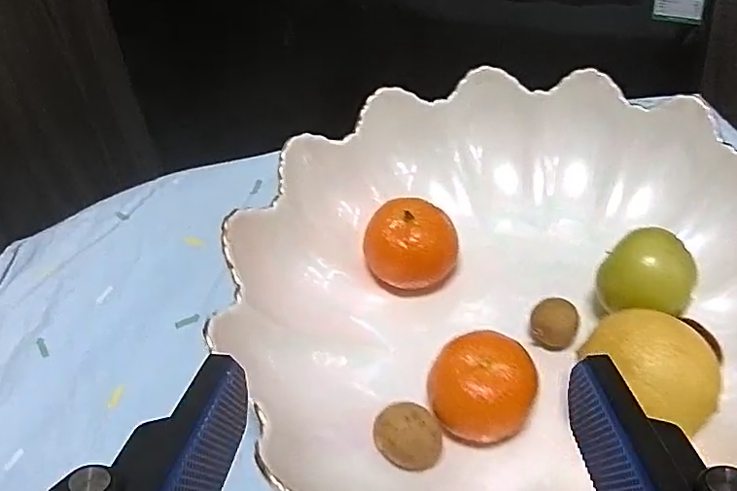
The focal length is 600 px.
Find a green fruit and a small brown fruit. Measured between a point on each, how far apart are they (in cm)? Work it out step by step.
Green fruit: at (646, 272), depth: about 24.4 cm
Small brown fruit: at (407, 433), depth: about 21.8 cm
Gap across the image: about 11.8 cm
Depth gap = 24.4 - 21.8 = 2.6 cm
Distance = sqrt(gap across the image^2 + depth gap^2) = sqrt(11.8^2 + 2.6^2) = 12.1 cm
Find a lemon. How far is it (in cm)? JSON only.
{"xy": [658, 372], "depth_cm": 20.0}
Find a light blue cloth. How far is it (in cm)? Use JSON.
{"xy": [75, 329], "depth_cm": 29.9}
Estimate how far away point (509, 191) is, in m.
0.341
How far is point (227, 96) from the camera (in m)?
0.610
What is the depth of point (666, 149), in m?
0.316
